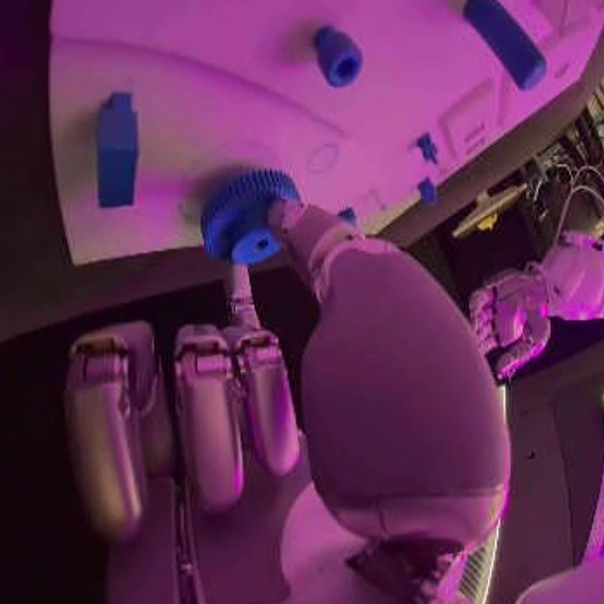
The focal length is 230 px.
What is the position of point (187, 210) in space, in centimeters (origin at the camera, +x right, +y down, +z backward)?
(-6.9, -4.4, -12.7)

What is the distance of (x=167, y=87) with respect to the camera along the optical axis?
61 millimetres

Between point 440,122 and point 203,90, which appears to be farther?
point 440,122

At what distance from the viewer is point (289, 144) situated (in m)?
0.120

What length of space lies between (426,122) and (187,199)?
0.178 metres

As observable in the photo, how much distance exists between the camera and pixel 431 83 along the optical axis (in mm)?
108

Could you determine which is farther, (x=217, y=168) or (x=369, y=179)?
(x=369, y=179)

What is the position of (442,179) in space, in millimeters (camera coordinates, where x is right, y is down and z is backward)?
(200, -141, -281)

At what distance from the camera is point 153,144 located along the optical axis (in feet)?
0.254

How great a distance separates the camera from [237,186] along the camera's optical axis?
11.5 cm

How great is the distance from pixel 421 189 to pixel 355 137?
17.5cm

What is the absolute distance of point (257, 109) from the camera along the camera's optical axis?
0.090 meters

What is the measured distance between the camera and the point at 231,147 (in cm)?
10.3

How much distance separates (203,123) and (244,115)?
0.74 inches

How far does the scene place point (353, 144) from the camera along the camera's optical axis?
143 mm

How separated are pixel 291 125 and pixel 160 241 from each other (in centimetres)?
10.4

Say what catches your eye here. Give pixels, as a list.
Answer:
- gear (248, 218)

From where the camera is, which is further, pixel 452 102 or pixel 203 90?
pixel 452 102
